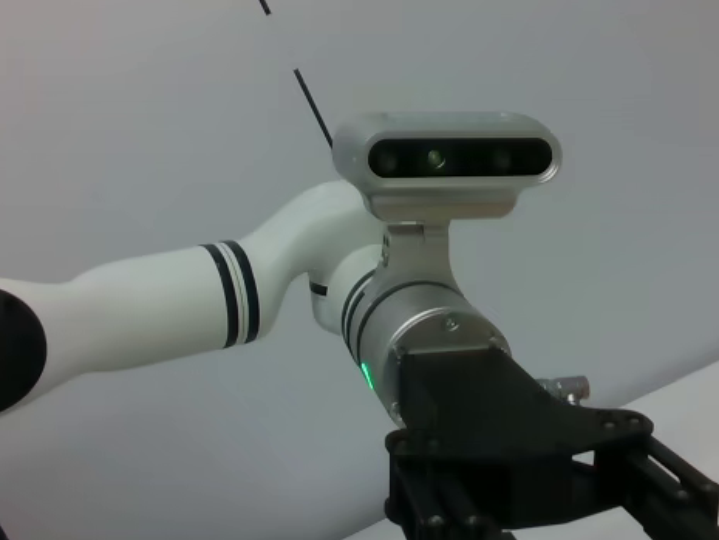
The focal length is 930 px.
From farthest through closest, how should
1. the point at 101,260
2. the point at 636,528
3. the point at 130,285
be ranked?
1. the point at 101,260
2. the point at 636,528
3. the point at 130,285

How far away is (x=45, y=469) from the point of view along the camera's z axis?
2.681 ft

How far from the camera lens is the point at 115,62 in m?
0.736

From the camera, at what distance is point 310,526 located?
0.848 metres

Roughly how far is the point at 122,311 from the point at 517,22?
437 mm

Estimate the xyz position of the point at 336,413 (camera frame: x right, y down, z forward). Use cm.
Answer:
(-2.0, 12.6, 82.6)

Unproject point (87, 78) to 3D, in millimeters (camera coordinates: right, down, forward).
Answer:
(-209, -148, 738)

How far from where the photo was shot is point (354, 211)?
1.598ft

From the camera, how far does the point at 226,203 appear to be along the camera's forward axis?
0.770 metres

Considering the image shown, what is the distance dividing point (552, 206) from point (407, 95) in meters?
0.157

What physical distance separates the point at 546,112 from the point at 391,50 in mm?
138

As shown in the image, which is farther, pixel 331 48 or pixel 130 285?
pixel 331 48

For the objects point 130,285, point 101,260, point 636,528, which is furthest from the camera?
point 101,260

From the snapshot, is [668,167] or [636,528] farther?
[668,167]

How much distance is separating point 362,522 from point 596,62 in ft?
1.478

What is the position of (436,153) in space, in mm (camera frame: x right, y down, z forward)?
(32, -48, 385)

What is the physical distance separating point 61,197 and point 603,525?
19.06 inches

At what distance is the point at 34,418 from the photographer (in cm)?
80.4

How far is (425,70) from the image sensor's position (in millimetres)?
752

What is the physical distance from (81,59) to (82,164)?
0.266 feet

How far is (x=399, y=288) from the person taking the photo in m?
0.429

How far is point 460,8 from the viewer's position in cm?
74.1

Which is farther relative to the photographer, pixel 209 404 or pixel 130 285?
pixel 209 404
